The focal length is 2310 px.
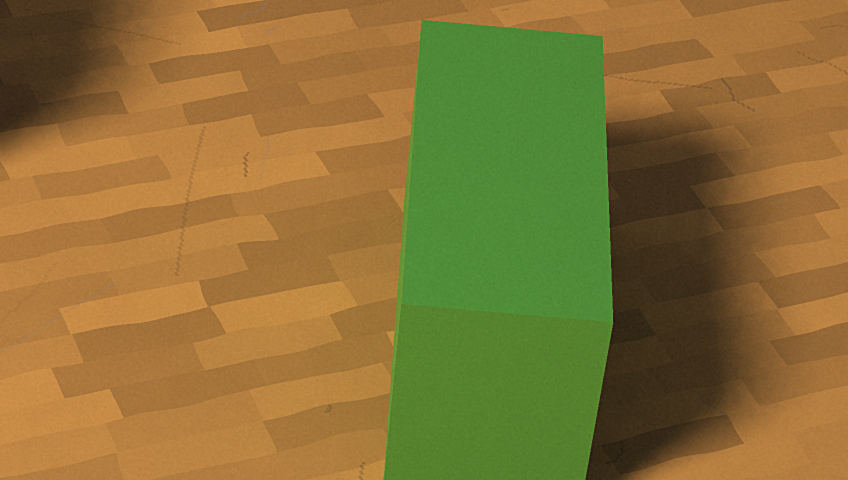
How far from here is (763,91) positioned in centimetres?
61.7

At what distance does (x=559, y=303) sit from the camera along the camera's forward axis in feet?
1.510

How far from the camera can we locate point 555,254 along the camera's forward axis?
47.2 centimetres

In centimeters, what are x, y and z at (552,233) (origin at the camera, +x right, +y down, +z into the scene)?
(2.7, -0.1, 47.7)

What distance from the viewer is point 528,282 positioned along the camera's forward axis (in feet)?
1.523

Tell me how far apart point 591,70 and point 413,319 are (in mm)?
94

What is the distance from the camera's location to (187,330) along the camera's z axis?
1.721 feet

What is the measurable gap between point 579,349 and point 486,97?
76 millimetres

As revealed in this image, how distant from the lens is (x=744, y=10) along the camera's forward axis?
25.45 inches

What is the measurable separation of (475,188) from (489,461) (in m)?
0.057

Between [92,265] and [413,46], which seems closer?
[92,265]

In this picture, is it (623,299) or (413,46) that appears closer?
(623,299)

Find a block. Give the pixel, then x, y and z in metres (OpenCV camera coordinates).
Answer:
(502, 258), at (0.016, 0.004, 0.470)

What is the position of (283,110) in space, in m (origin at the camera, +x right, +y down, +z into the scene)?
(-0.036, -0.033, 0.592)

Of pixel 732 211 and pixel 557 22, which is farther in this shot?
pixel 557 22

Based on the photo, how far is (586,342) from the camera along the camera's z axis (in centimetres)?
46.1

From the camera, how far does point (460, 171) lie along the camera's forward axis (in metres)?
0.491

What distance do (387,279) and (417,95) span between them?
0.175ft
